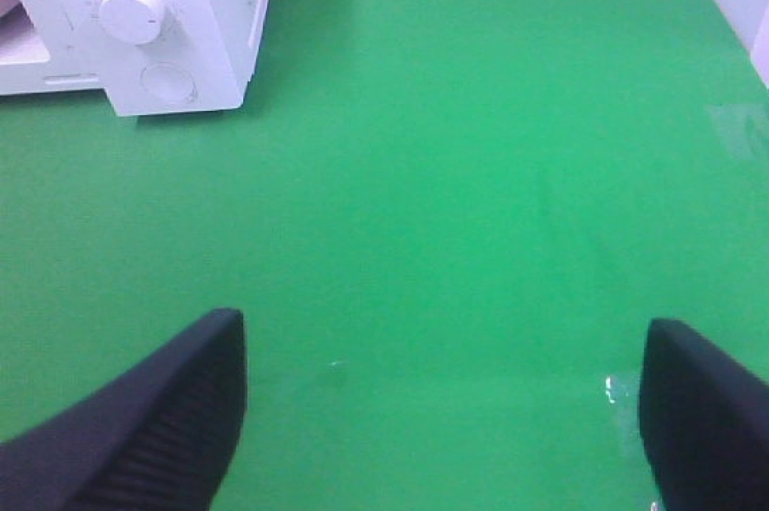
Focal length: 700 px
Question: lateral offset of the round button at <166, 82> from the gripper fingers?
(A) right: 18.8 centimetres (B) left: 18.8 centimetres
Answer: (B) left: 18.8 centimetres

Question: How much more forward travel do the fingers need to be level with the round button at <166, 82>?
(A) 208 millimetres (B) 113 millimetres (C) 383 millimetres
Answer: (C) 383 millimetres

